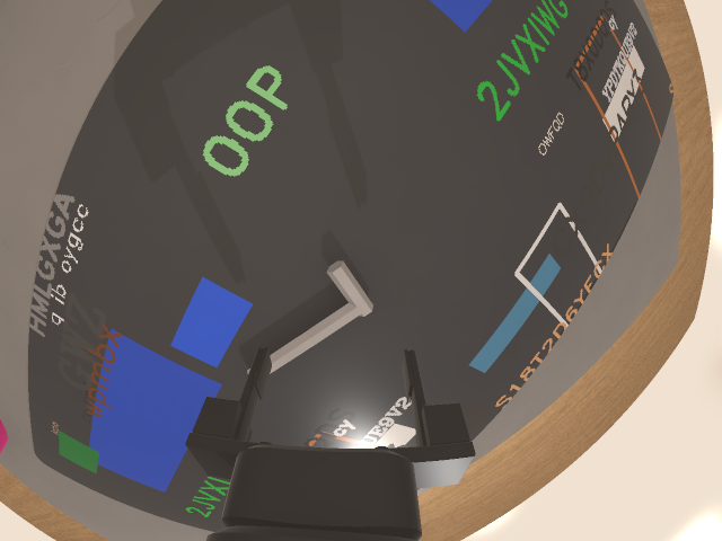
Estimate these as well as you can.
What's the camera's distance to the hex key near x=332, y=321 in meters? The scene depth at the hex key near x=332, y=321 is 0.159 m.
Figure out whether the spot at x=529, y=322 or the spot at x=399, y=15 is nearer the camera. Checking the spot at x=399, y=15 against the spot at x=529, y=322, the one with less depth is the spot at x=399, y=15.
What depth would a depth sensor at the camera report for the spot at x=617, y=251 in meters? Measured from the camera, the spot at x=617, y=251 is 0.226 m away.
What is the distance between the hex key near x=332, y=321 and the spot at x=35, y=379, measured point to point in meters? The segment joining the hex key near x=332, y=321 and the spot at x=35, y=379 has a length of 0.219 m.
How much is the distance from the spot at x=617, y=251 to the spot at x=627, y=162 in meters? The vector from the spot at x=617, y=251 to the spot at x=627, y=162 has a length of 0.083 m.
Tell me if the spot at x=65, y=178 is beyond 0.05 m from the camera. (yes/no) yes
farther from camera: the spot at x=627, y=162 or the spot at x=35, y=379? Depth comparison of the spot at x=627, y=162 and the spot at x=35, y=379: the farther is the spot at x=627, y=162.
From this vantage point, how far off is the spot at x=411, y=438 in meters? The range from the camera to the spot at x=411, y=438 is 0.225 m.
